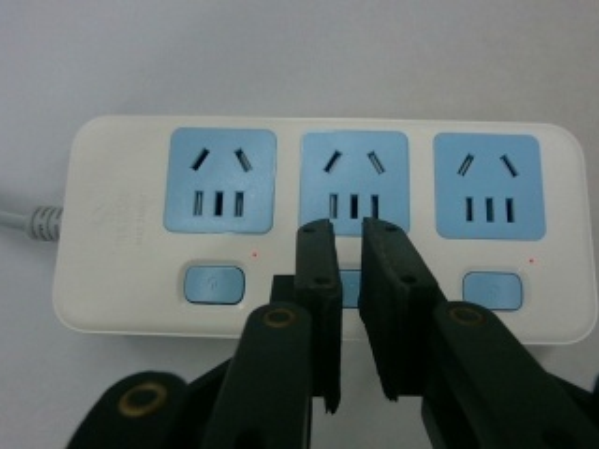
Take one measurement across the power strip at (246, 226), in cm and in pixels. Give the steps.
True size ~ 16.9 cm
Edges: (62, 223), (589, 234)
Size in pixels = sqrt((589 - 62)**2 + (234 - 223)**2) = 527 px
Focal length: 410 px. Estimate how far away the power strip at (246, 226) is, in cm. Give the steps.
Depth = focal length * true size / size in pixels = 410 * 16.9 / 527 = 13.1 cm
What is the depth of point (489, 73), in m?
0.170
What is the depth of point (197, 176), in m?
0.131
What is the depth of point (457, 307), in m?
0.072
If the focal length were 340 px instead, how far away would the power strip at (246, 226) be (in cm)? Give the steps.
Depth = focal length * true size / size in pixels = 340 * 16.9 / 527 = 10.9 cm
